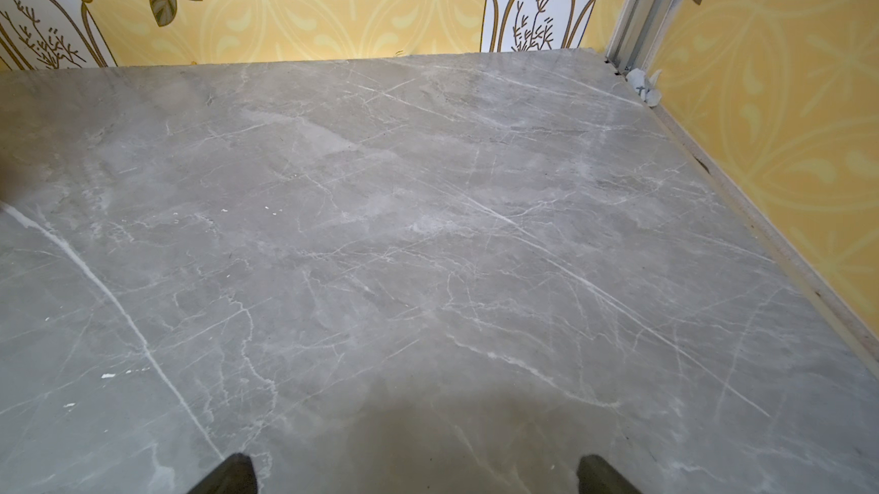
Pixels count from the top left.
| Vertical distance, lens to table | 16.0 cm. |
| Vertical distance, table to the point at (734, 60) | 2.9 cm. |
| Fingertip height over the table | 5.4 cm. |
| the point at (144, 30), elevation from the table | 1.9 cm. |
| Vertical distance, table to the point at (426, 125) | 0.0 cm. |
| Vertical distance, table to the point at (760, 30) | 5.3 cm. |
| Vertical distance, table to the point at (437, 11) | 2.6 cm. |
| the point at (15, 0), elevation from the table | 4.6 cm. |
